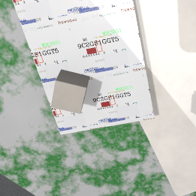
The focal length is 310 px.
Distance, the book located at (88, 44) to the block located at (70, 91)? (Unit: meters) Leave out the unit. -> 0.053
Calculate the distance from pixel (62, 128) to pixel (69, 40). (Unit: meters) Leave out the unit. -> 0.110
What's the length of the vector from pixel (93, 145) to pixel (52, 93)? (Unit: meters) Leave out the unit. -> 0.095
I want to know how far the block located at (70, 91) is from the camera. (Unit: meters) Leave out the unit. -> 0.325
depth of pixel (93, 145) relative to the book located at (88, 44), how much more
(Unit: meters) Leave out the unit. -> 0.076
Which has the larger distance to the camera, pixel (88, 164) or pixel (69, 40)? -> pixel (88, 164)
